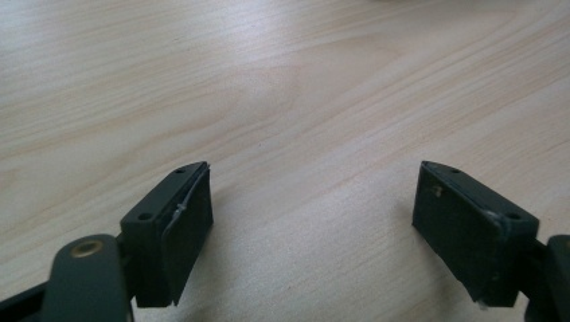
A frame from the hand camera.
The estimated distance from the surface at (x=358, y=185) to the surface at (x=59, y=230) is 11 centimeters.
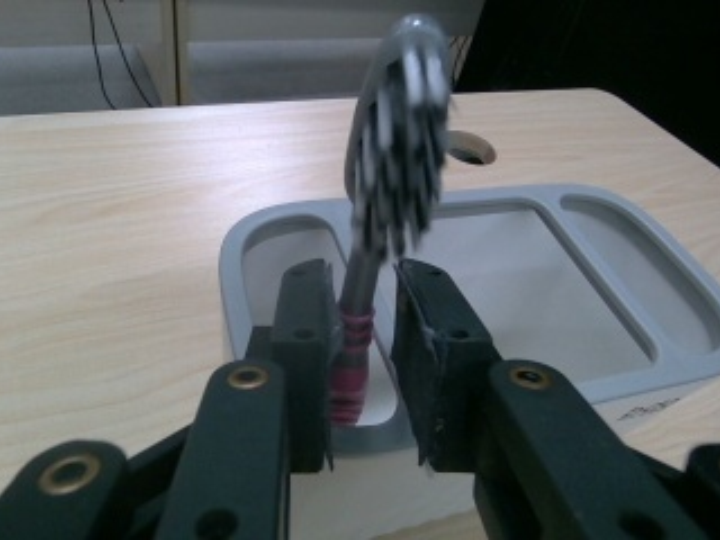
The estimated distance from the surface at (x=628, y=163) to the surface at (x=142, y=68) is 129 centimeters.
